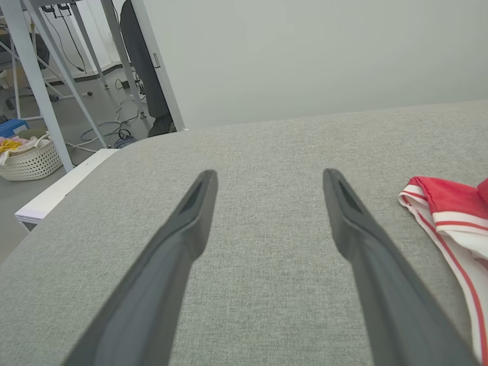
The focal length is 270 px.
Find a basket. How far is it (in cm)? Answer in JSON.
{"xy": [33, 164], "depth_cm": 116.5}
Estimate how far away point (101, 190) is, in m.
0.38
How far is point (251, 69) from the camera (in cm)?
66.6
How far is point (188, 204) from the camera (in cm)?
8.6
